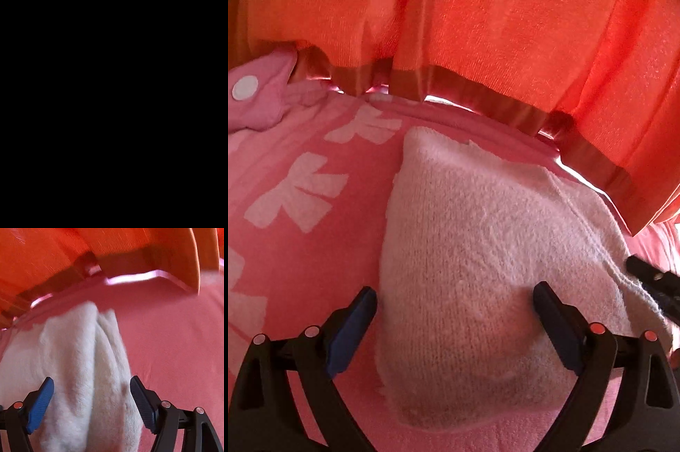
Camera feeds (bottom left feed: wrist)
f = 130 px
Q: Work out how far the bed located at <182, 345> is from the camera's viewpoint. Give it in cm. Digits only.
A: 15.7
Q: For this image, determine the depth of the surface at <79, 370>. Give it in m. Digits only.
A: 0.121
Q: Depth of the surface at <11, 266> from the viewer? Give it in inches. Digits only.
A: 8.5
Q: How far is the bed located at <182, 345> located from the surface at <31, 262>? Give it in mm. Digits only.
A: 360
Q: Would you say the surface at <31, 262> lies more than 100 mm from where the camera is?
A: yes
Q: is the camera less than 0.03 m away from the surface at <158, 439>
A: no
